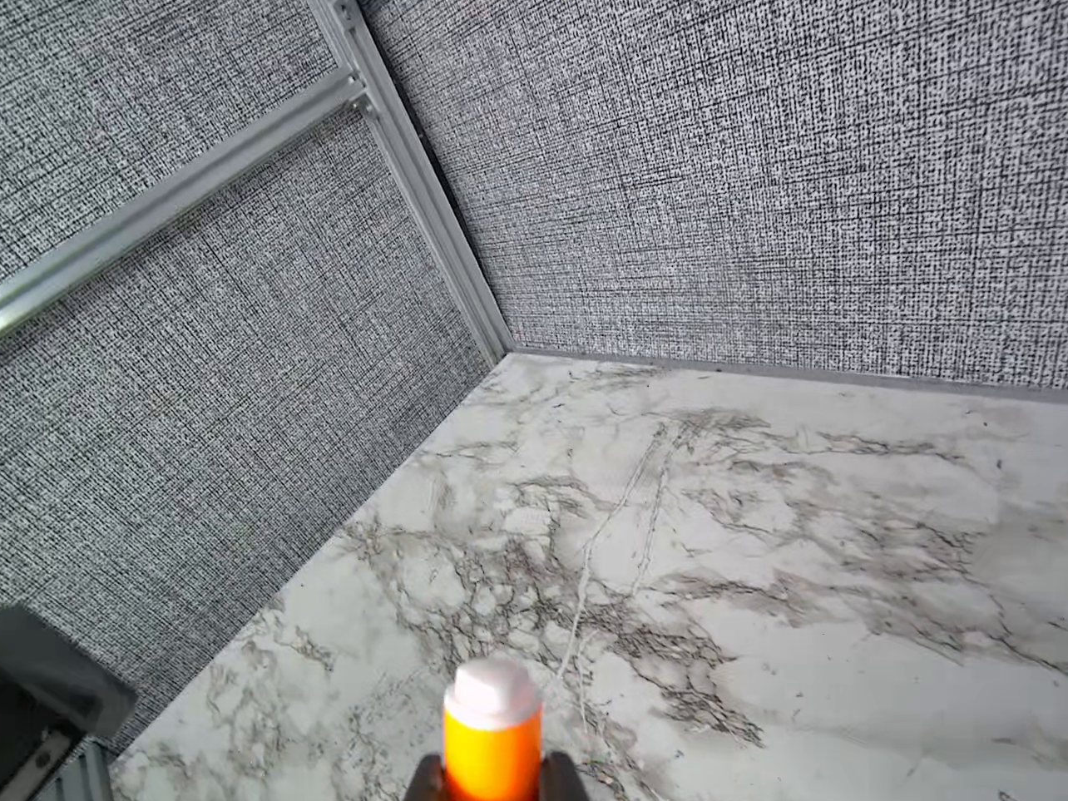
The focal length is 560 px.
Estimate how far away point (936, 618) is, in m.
0.344
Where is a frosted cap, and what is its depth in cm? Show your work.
Position in the image: (490, 695)
Edges: (445, 694), (536, 694)
Size in the image = 536 − 445 = 91 px
Real size ≈ 1.4 cm
Distance = focal length × real size ÷ size in the image = 560 × 1.4 ÷ 91 = 8.6 cm
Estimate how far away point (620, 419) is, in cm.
62.2
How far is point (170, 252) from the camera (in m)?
0.629
